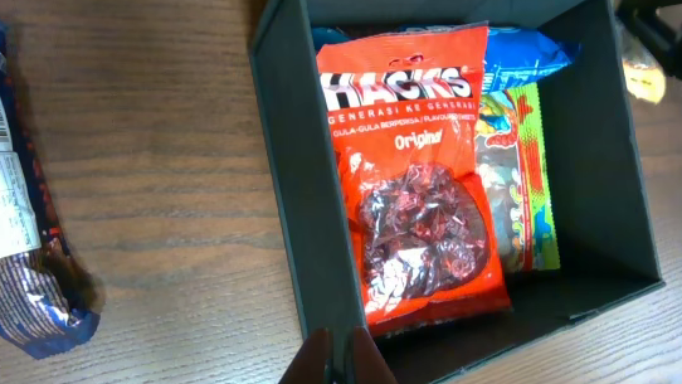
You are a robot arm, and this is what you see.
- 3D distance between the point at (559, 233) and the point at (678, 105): 22.6 cm
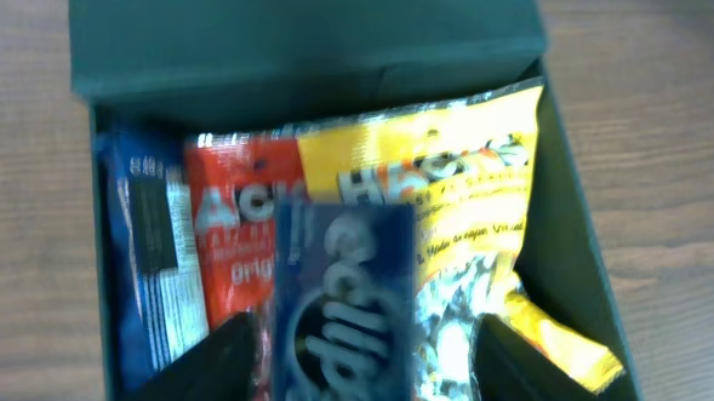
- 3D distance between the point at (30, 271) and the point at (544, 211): 26.6 cm
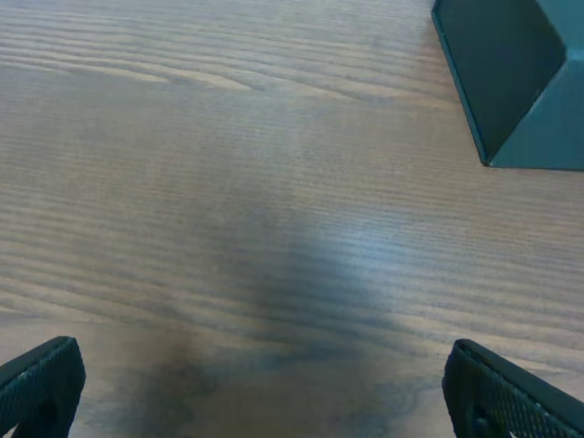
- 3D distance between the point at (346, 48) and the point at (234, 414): 28.0 cm
